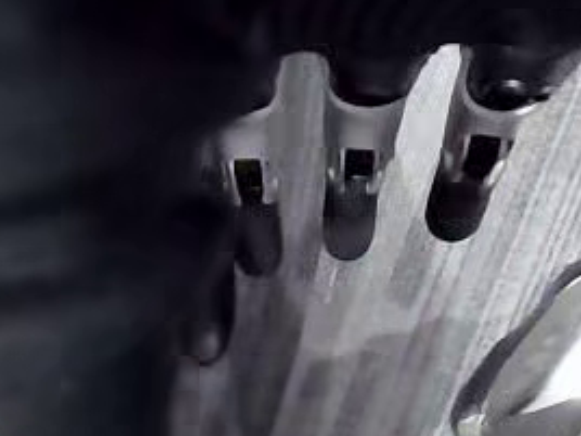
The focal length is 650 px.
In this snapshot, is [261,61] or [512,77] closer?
[261,61]

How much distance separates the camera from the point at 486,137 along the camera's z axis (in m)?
0.161

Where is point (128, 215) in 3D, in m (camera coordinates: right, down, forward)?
(-0.013, 0.000, 0.055)

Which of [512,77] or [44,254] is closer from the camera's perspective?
[44,254]

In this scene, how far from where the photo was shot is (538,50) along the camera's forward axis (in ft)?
0.318

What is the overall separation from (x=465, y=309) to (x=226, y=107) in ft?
1.707

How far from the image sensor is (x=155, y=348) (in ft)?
0.196

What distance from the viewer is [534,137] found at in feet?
1.827

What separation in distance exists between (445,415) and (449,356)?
0.168 ft

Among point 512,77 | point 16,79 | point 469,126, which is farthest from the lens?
point 469,126

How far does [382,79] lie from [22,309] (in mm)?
90

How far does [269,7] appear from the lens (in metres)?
0.062

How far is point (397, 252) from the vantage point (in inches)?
22.33

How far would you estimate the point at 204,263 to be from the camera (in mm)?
61

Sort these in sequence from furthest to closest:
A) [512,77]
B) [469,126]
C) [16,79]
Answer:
[469,126], [512,77], [16,79]

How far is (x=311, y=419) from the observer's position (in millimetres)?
563

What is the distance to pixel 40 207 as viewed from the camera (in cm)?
5.2

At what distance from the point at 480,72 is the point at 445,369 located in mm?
452

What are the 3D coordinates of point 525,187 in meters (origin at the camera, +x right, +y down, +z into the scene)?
(0.197, -0.024, 0.553)

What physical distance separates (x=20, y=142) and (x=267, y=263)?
15.7 centimetres

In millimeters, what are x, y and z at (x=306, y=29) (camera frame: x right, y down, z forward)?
(2, -20, 77)

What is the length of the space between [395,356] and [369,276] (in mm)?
74
